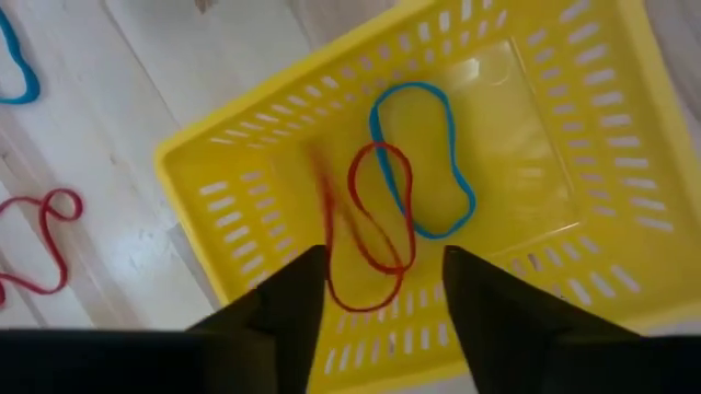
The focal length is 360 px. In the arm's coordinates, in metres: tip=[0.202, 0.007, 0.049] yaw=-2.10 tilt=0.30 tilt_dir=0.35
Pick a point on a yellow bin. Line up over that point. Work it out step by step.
Yellow bin: pixel (187, 164)
Spot straight below the gripper: (404, 217)
Error right in the image ~ -0.078 m
Error up in the image ~ 0.026 m
Image right, in the arm's axes = (cos(yaw), sin(yaw)) = (cos(-2.10), sin(-2.10)) = (-0.505, -0.863)
Image up, in the arm's axes = (-sin(yaw), cos(yaw)) = (0.863, -0.505)
Move = error right * image right + error up * image up = -0.078 * (-0.505, -0.863) + 0.026 * (0.863, -0.505) = (0.062, 0.054) m
Goal = tip + move = (0.202, 0.007) + (0.062, 0.054) = (0.264, 0.061) m
Length of the move = sqrt(0.062**2 + 0.054**2) = 0.082 m
Already lined up (within 0.02 m)? 0.082 >= 0.02, so no
